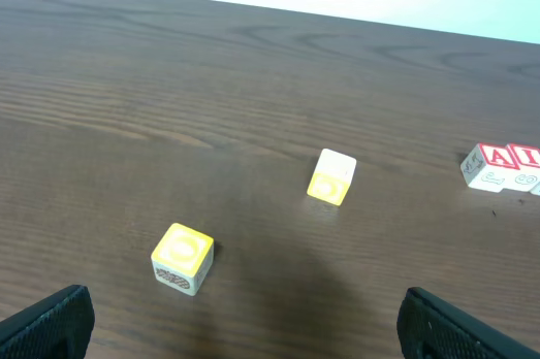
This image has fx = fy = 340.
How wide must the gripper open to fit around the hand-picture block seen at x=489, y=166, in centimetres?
Approximately 4.5 centimetres
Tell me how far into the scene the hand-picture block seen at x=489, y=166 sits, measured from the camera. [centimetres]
Approximately 29.2 centimetres
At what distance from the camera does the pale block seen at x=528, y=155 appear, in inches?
Approximately 11.9 inches
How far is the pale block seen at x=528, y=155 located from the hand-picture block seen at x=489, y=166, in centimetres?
Approximately 4.6 centimetres
